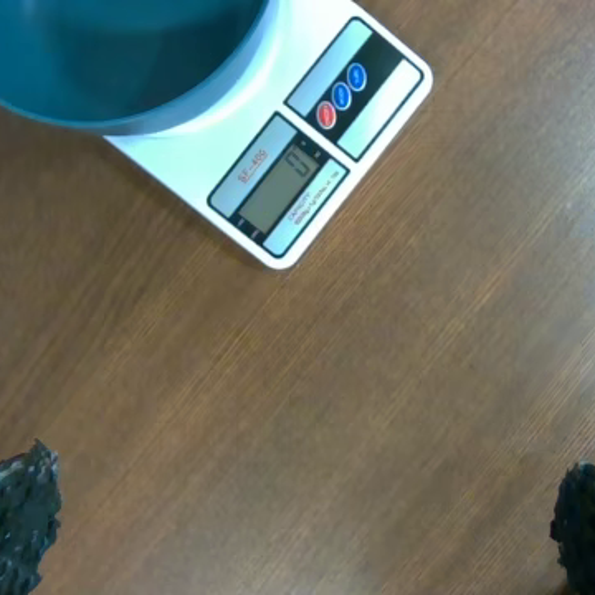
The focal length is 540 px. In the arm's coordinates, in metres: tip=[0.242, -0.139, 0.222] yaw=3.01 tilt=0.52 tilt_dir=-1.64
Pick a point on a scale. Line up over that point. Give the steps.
Scale: at (266, 162)
Spot straight below the gripper: (330, 377)
Error right in the picture ≈ -0.038 m
Error up in the picture ≈ 0.125 m
Picture right, in the arm's axes = (cos(yaw), sin(yaw)) = (cos(3.01), sin(3.01)) = (-0.991, 0.131)
Picture up, in the arm's axes = (-sin(yaw), cos(yaw)) = (-0.131, -0.991)
Move = error right * picture right + error up * picture up = -0.038 * (-0.991, 0.131) + 0.125 * (-0.131, -0.991) = (0.021, -0.129) m
New position = tip + move = (0.242, -0.139) + (0.021, -0.129) = (0.263, -0.268) m
Distance to move = sqrt(0.021^2 + (-0.129)^2) = 0.131 m
Lined up before moving (within 0.02 m)? 0.131 >= 0.02, so no
